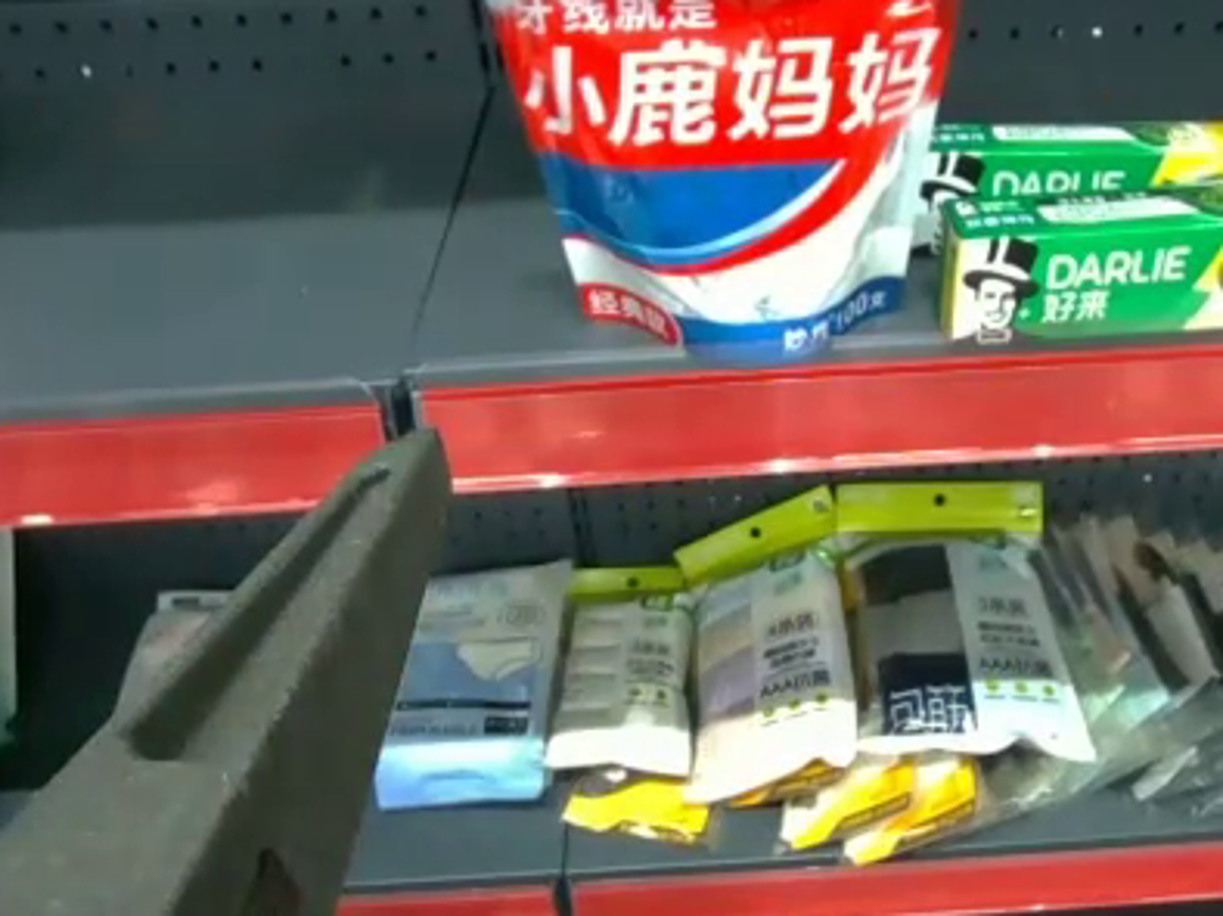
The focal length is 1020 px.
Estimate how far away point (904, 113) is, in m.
0.33
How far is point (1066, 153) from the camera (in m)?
0.41
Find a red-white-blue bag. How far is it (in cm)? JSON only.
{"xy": [727, 63], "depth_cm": 31.0}
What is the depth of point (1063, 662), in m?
0.72
